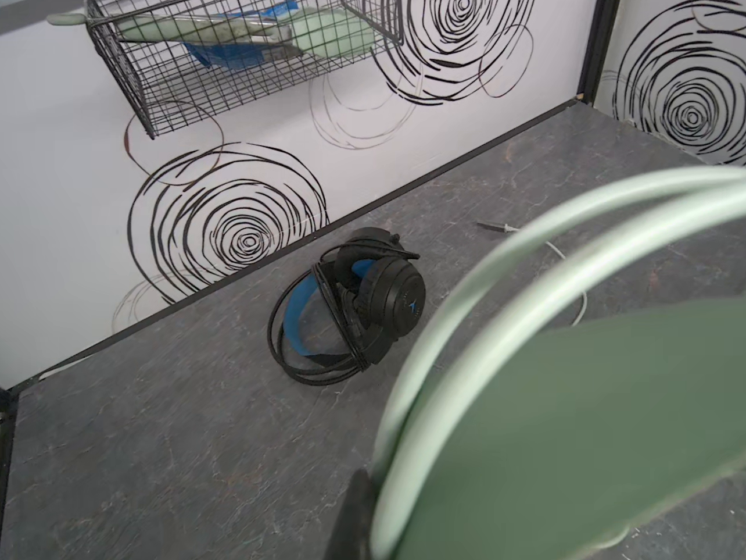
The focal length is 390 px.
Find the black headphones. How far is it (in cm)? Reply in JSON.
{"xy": [368, 282], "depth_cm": 47.9}
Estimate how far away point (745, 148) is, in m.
0.65
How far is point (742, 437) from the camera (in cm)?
5.3
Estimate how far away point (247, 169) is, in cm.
61.3
